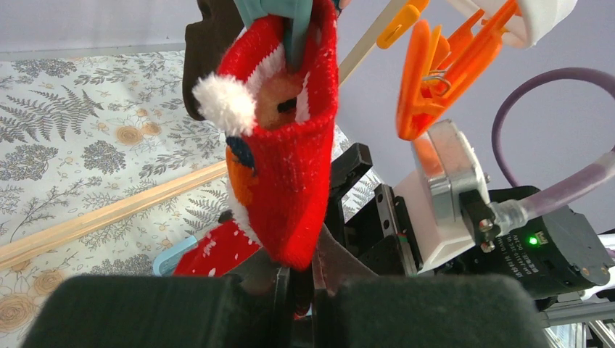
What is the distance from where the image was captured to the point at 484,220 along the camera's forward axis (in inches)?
5.59

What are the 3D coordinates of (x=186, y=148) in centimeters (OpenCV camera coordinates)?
(-22.6, -5.2, 57.4)

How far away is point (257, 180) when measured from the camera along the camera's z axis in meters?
0.072

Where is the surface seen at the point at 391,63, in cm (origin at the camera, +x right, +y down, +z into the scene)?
(20.5, -28.4, 77.2)

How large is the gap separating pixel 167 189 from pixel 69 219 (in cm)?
12.9

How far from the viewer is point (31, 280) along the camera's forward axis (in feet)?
1.215

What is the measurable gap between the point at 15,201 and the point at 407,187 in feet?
1.599

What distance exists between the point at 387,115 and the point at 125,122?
0.604 m

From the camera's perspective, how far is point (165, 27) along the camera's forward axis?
2.148ft

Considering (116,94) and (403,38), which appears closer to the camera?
(116,94)

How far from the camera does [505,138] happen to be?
0.680 metres

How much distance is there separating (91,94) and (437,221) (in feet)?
1.954

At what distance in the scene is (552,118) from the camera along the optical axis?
0.615 meters

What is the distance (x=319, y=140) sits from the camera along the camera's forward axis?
66 millimetres

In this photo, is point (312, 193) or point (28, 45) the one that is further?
point (28, 45)

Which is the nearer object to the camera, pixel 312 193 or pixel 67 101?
pixel 312 193

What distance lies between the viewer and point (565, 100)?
0.594 m

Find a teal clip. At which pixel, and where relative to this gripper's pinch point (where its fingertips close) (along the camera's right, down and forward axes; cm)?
(300, 23), offset (0.0, -5.9, -6.8)
